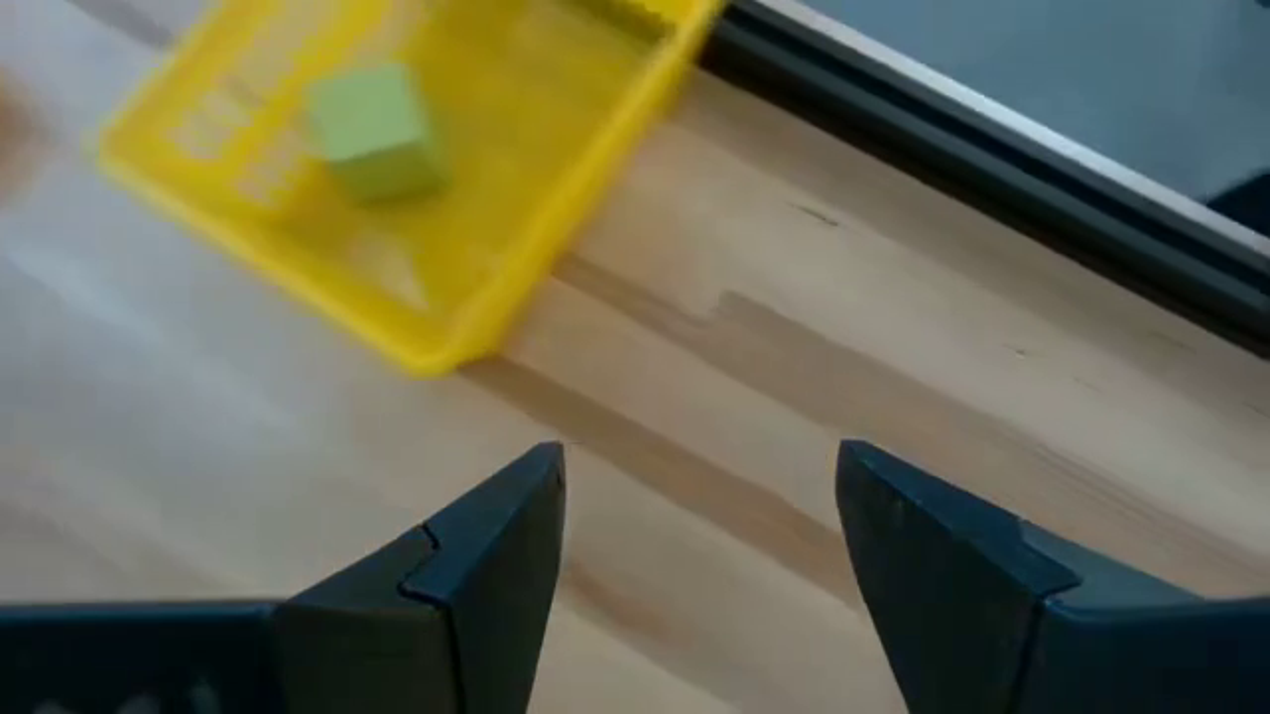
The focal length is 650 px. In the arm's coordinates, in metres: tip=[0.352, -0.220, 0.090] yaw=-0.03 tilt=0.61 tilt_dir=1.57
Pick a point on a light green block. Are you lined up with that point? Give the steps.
Light green block: at (368, 112)
Going straight down, the gripper lands at: (688, 496)
Error right in the picture ≈ -0.101 m
Error up in the picture ≈ 0.117 m
Picture right, in the arm's axes = (cos(yaw), sin(yaw)) = (cos(-0.03), sin(-0.03)) = (1.000, -0.030)
Picture up, in the arm's axes = (-sin(yaw), cos(yaw)) = (0.030, 1.000)
Move = error right × picture right + error up × picture up = -0.101 × (1.000, -0.030) + 0.117 × (0.030, 1.000) = (-0.097, 0.120) m
Goal = tip + move = (0.352, -0.220) + (-0.097, 0.120) = (0.255, -0.100) m
Distance to move = √((-0.097)² + 0.120²) = 0.154 m
Lined up (within 0.02 m)? 0.154 ≥ 0.02, so no
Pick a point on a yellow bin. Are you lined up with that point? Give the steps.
Yellow bin: at (548, 76)
Going straight down, the gripper lands at: (688, 496)
Error right in the picture ≈ -0.050 m
Error up in the picture ≈ 0.150 m
Picture right, in the arm's axes = (cos(yaw), sin(yaw)) = (cos(-0.03), sin(-0.03)) = (1.000, -0.030)
Picture up, in the arm's axes = (-sin(yaw), cos(yaw)) = (0.030, 1.000)
Move = error right × picture right + error up × picture up = -0.050 × (1.000, -0.030) + 0.150 × (0.030, 1.000) = (-0.046, 0.151) m
Goal = tip + move = (0.352, -0.220) + (-0.046, 0.151) = (0.306, -0.069) m
Distance to move = √((-0.046)² + 0.151²) = 0.158 m
Lined up (within 0.02 m)? 0.158 ≥ 0.02, so no
